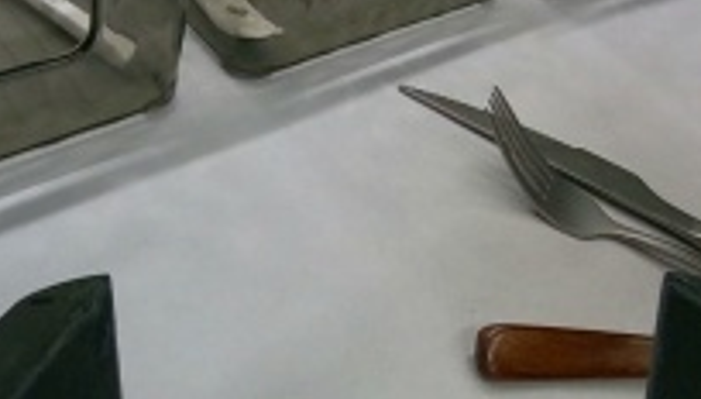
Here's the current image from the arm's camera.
**What's the distance to the fork near 558,190 from the camera position? No need to be exact.**
Roughly 27 centimeters.

**Please give distance of the handle near 558,352 from the fork near 558,190. No need to be exact.**
Roughly 8 centimeters.

**Is the spot at 561,108 farther from the camera than the handle near 558,352, or is it the other way around?**
The spot at 561,108.

**How far is the spot at 537,29 from where the picture was taken? No need to be exact.**
Roughly 34 centimeters.

**Is the gap between the camera and the spot at 121,125 smaller than 18 centimeters?**
No.

